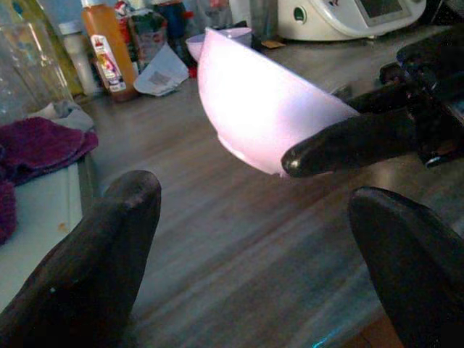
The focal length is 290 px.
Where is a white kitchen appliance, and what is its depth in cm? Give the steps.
Pixel: (305, 19)
Opposite edges: (278, 20), (415, 20)
Size in the image = 415 - 278 = 137 px
Real size: about 29.3 cm
Depth = focal length * real size / size in the image = 290 * 29.3 / 137 = 62.0 cm
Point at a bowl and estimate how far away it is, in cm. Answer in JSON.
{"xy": [263, 109], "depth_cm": 15.9}
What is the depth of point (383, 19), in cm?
59.0
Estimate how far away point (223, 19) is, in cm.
68.4
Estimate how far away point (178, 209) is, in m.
0.236
